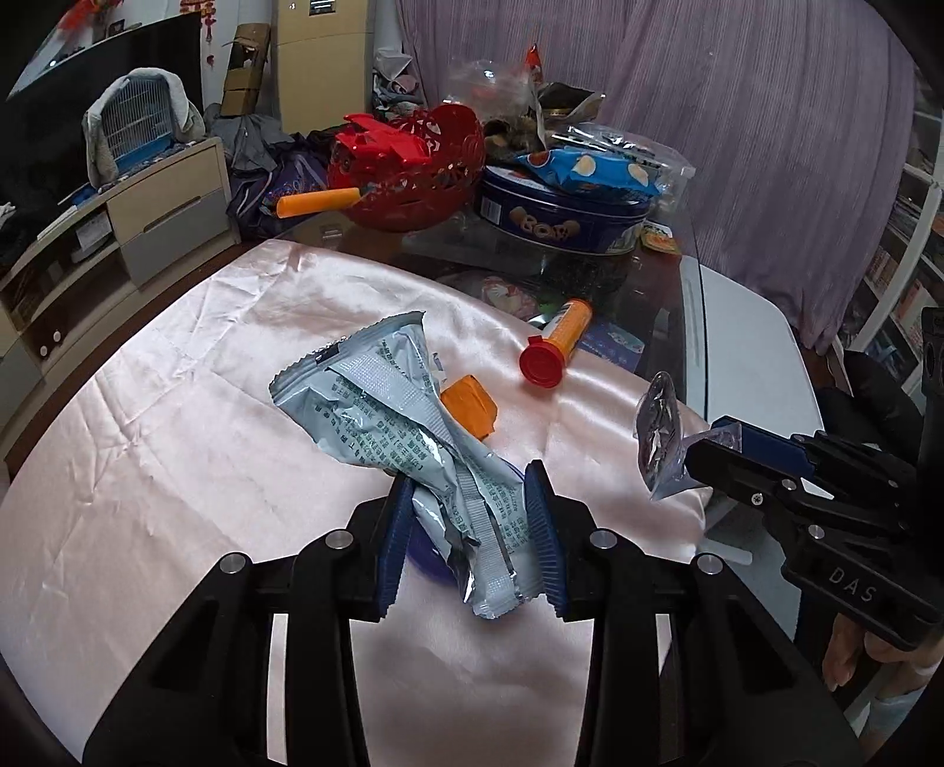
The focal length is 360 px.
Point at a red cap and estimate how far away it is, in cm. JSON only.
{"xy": [542, 363], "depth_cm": 23.7}
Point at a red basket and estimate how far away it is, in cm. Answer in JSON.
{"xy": [418, 195], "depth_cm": 34.6}
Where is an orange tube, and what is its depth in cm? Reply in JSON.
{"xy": [306, 203], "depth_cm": 30.5}
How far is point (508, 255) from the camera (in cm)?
50.2
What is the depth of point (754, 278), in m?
1.199
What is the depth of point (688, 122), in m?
0.955
